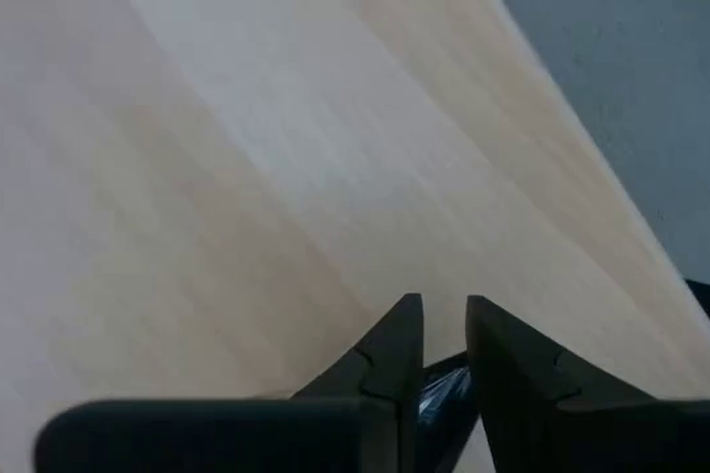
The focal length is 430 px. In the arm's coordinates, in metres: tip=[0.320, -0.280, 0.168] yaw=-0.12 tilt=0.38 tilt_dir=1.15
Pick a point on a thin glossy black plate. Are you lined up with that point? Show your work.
Thin glossy black plate: at (435, 381)
Where the gripper would land: (430, 298)
Error right in the picture ≈ 0.001 m
Error up in the picture ≈ -0.023 m
Picture right, in the arm's axes = (cos(yaw), sin(yaw)) = (cos(-0.12), sin(-0.12)) = (0.993, -0.120)
Picture up, in the arm's axes = (-sin(yaw), cos(yaw)) = (0.120, 0.993)
Move = error right × picture right + error up × picture up = 0.001 × (0.993, -0.120) + (-0.023) × (0.120, 0.993) = (-0.002, -0.023) m
Target = tip + move = (0.320, -0.280) + (-0.002, -0.023) = (0.318, -0.303) m
Length of the move = √((-0.002)² + (-0.023)²) = 0.023 m
Lined up (within 0.02 m)? 0.023 ≥ 0.02, so no
